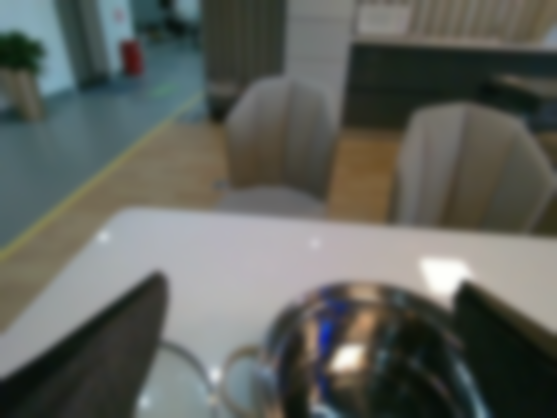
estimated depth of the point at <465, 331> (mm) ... 94
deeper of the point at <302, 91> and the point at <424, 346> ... point at <302, 91>
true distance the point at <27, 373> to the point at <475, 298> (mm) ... 102
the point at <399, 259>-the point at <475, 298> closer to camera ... point at <475, 298>
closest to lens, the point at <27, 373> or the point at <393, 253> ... point at <27, 373>
